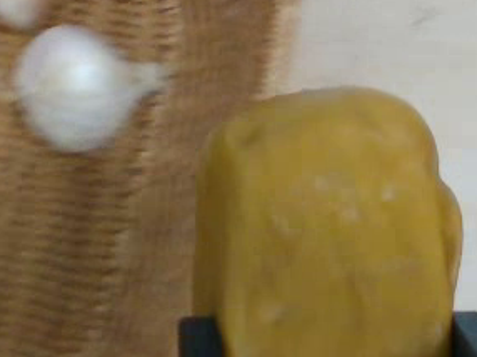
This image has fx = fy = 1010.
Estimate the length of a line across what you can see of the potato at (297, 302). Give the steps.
Physical span: about 5.0 cm
Endpoints: (194, 298), (452, 310)
Apparent span = sqrt((452 - 194)^2 + (310 - 298)^2) = 258 px
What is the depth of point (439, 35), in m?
0.431
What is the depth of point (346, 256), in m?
0.178
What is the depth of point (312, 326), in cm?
17.8
